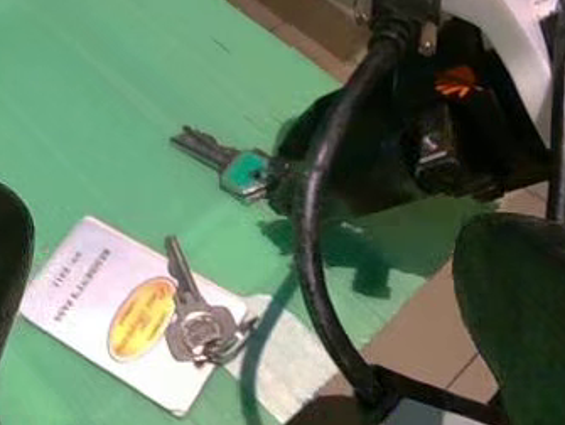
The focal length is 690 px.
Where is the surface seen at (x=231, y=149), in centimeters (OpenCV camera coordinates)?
(-2.3, -2.8, 31.0)

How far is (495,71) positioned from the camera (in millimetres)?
199

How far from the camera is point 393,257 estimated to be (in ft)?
0.969

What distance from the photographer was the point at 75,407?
250mm

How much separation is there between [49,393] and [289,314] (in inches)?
3.75

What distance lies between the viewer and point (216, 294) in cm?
27.3

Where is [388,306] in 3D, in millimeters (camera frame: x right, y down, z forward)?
(41, 37, 285)

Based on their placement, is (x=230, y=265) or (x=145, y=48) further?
(x=145, y=48)

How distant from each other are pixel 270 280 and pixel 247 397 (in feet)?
0.155

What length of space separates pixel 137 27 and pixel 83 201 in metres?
0.108

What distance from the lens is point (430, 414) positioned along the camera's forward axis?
174 mm

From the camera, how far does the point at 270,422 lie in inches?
10.06

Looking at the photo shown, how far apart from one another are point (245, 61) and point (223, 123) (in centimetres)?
4.1

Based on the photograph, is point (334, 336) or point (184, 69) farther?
point (184, 69)

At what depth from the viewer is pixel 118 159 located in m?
0.306

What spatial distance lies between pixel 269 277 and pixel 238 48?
127mm

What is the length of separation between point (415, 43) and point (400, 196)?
64 millimetres

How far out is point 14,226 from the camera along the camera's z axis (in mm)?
88

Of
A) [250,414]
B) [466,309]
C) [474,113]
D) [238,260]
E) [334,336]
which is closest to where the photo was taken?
[466,309]

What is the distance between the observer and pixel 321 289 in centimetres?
17.2

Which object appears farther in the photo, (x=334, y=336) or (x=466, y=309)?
(x=334, y=336)

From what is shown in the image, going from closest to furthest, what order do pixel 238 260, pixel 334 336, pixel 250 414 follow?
pixel 334 336
pixel 250 414
pixel 238 260

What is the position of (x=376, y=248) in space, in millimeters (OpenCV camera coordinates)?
(38, 15, 296)
